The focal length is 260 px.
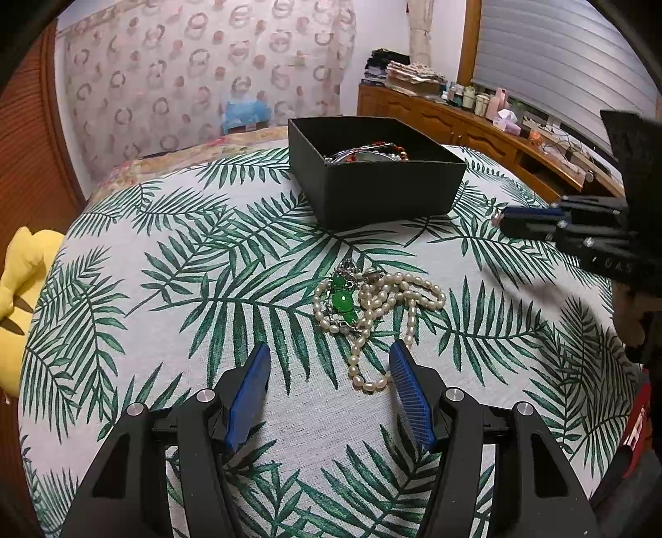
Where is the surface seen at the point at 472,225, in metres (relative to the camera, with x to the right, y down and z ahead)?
(0.136, -0.054, 0.215)

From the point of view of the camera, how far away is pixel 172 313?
0.447ft

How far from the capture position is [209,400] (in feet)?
0.23

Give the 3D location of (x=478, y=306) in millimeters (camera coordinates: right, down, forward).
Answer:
(101, 17, 154)

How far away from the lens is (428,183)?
18.2 centimetres

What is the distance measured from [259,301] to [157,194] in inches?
8.10

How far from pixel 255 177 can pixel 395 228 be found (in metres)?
0.15

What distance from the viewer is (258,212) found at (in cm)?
20.3

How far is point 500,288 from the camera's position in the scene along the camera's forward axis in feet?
0.55

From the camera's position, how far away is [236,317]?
0.14 meters

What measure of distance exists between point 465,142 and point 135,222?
1.49m

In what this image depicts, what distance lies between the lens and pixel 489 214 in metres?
0.23

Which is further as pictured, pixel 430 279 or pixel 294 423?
pixel 430 279

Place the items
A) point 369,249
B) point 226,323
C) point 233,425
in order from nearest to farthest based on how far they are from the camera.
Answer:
point 233,425 < point 226,323 < point 369,249

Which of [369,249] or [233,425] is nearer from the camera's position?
[233,425]

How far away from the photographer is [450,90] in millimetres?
1295

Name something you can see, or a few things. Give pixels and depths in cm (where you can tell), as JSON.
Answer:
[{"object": "palm-leaf tablecloth", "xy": [207, 248], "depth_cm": 17.4}, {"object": "wooden sideboard", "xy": [455, 124], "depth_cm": 111.7}, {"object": "pearl necklace", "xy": [385, 298]}]

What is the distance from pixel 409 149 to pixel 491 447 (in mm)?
274
